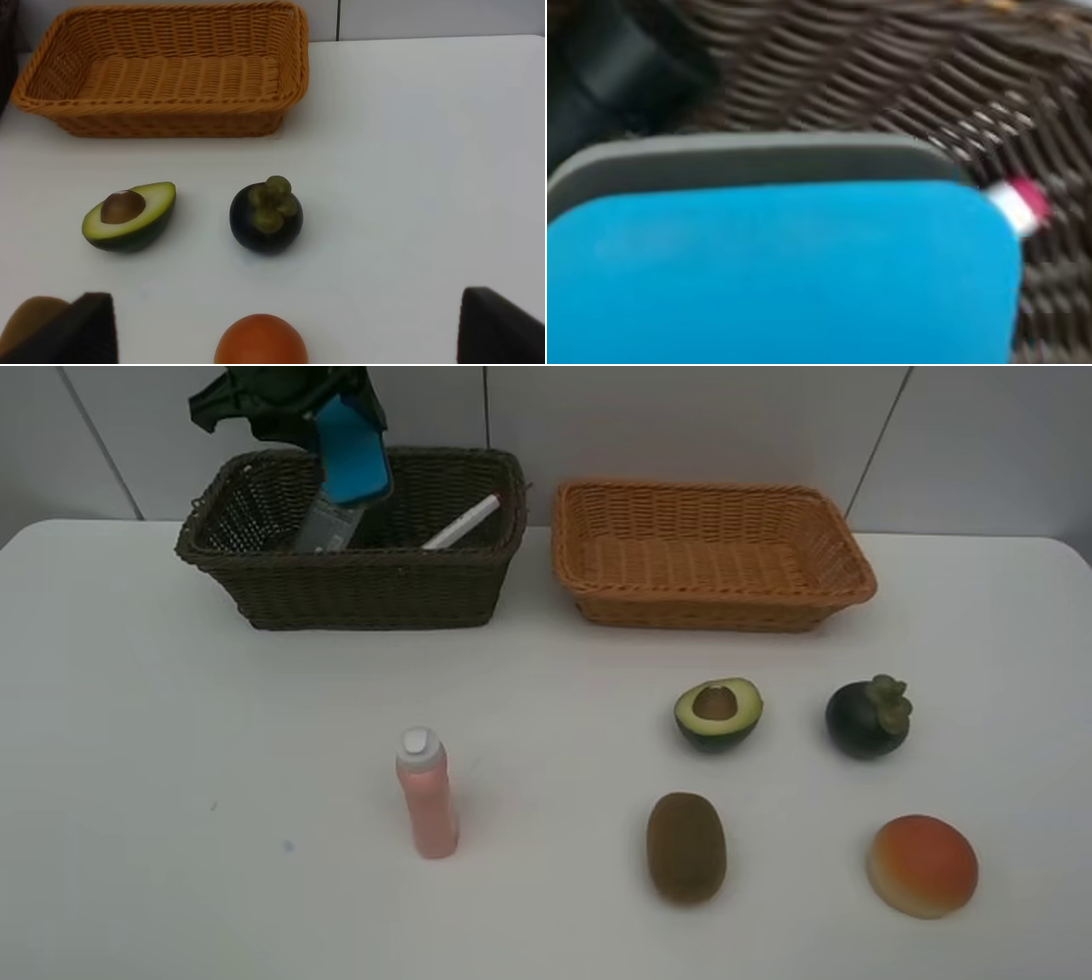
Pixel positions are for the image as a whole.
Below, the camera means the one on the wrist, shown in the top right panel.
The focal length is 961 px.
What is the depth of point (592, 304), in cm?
9.7
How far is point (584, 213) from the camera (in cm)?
9.4
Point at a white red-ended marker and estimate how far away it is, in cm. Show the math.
Location: (1019, 207)
Opposite edges: (1005, 180), (1041, 226)
Apparent size = sqrt((1041 - 1005)^2 + (226 - 180)^2) = 58 px
Real size: about 1.6 cm
Depth = focal length * real size / apparent size = 961 * 1.6 / 58 = 26.5 cm
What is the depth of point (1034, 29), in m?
0.234
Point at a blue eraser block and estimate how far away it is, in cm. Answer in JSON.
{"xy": [765, 360], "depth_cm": 10.2}
